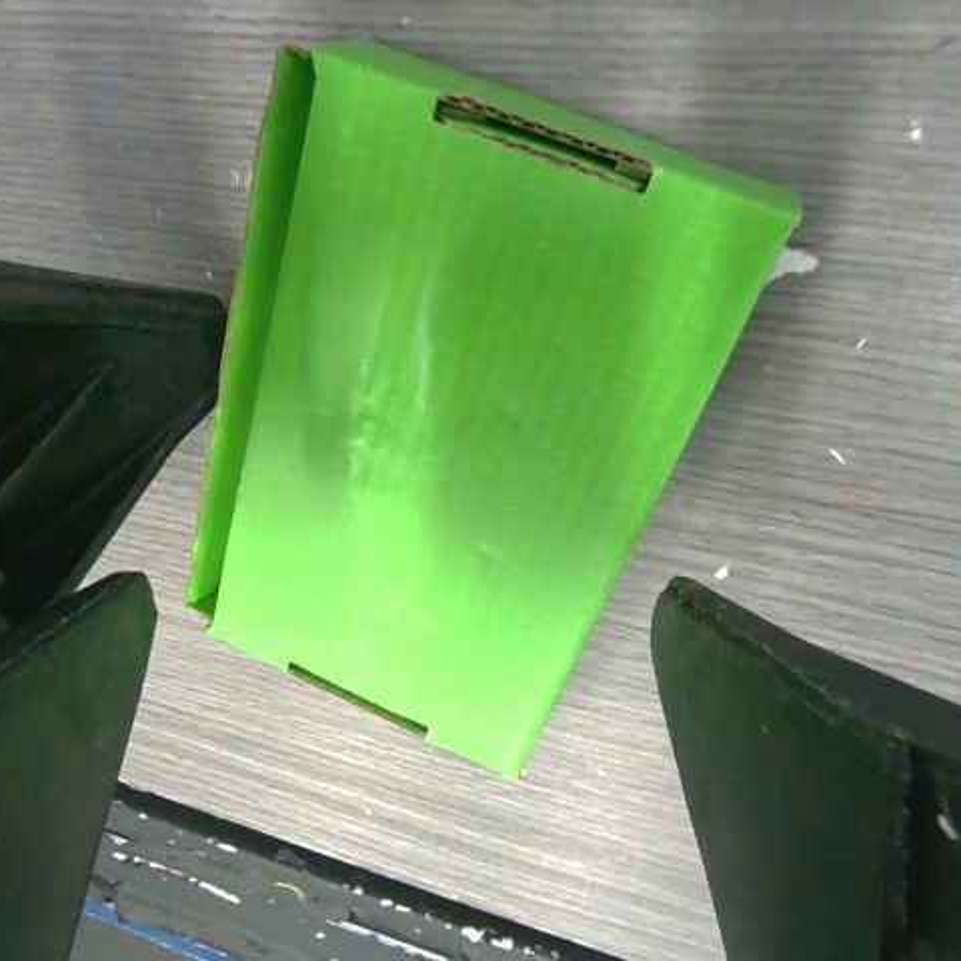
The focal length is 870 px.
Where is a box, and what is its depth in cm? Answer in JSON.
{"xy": [507, 269], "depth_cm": 14.0}
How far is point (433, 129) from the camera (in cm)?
13.4
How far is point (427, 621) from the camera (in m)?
0.179
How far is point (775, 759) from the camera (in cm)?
9.9
